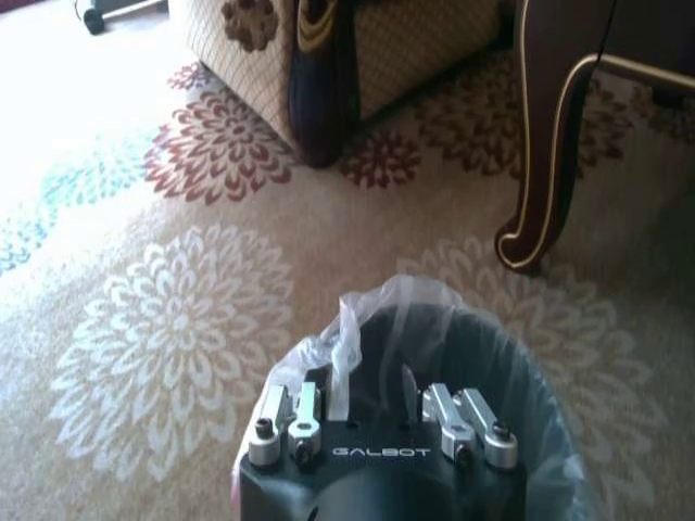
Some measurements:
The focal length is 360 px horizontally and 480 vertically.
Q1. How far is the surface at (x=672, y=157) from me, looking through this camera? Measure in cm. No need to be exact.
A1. 88 centimeters

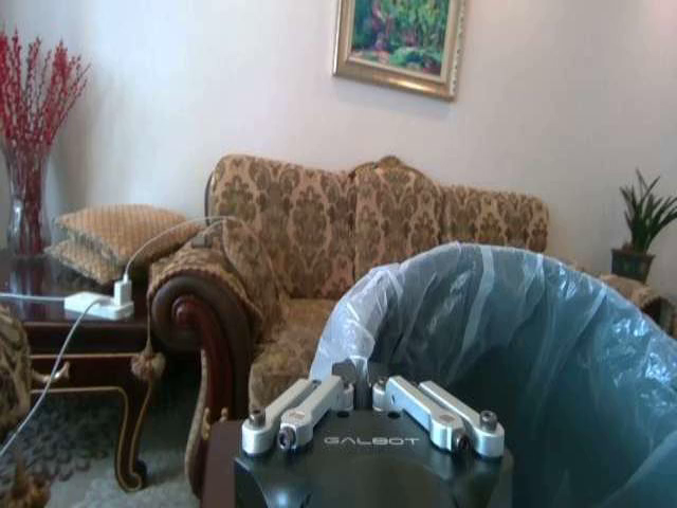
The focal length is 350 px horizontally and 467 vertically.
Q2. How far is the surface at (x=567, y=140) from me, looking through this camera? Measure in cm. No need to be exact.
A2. 247 centimeters

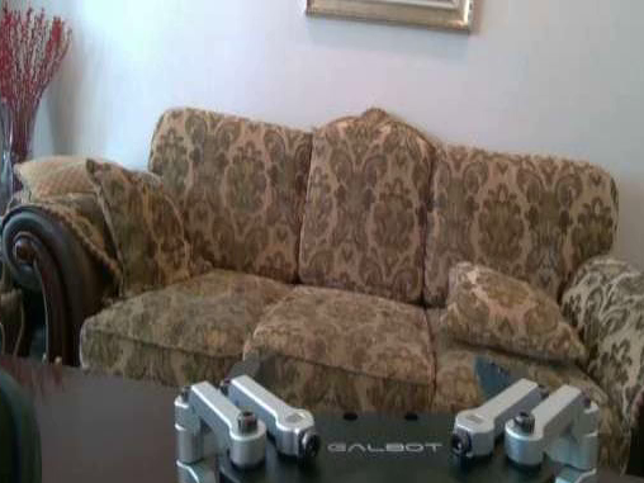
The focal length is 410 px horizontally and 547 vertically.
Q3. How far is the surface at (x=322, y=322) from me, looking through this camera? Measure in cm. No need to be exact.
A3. 132 centimeters

